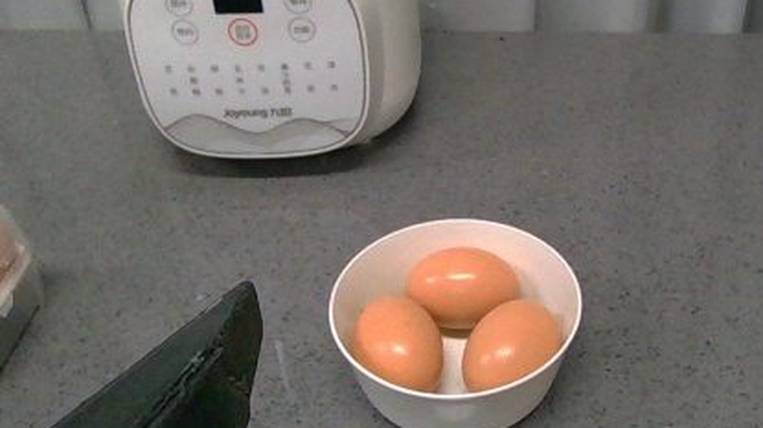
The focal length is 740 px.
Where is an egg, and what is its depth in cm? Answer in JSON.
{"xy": [515, 338], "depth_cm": 33.2}
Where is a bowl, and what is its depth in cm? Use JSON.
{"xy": [445, 414], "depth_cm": 31.5}
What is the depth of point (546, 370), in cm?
31.6
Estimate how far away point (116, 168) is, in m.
0.536
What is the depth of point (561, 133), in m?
0.574
